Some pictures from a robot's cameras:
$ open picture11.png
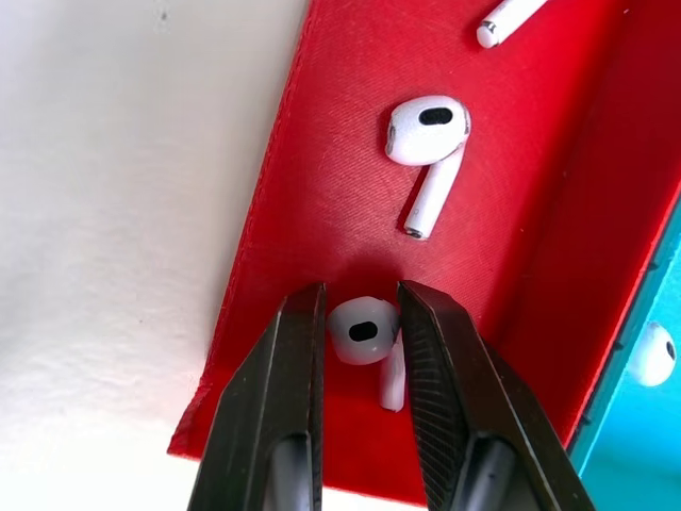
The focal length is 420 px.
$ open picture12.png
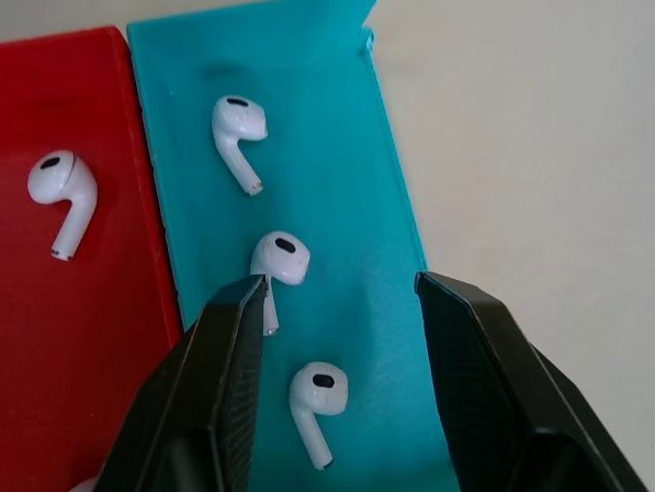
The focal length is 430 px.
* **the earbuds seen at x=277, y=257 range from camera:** 13.7 centimetres
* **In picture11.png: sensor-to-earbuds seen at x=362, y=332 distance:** 9.3 centimetres
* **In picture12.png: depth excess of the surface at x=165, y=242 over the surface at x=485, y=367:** 6.0 centimetres
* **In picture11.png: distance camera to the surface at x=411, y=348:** 8.6 centimetres
